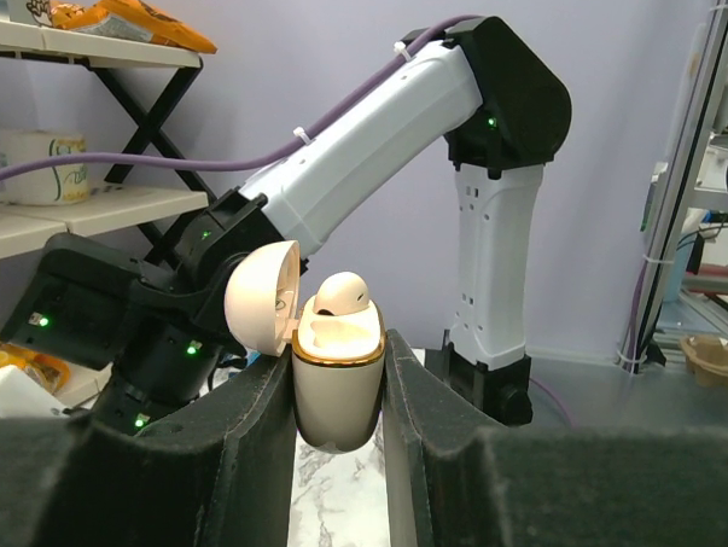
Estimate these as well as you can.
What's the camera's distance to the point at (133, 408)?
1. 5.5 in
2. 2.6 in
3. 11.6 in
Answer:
3
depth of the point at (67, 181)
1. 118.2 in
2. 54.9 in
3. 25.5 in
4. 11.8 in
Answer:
3
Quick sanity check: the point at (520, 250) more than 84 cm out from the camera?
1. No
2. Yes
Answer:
1
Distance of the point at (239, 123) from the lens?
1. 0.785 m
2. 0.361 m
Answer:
1
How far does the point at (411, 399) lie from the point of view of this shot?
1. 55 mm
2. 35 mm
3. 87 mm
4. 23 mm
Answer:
3
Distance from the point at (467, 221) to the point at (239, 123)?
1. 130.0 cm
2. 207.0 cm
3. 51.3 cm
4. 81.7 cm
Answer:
3
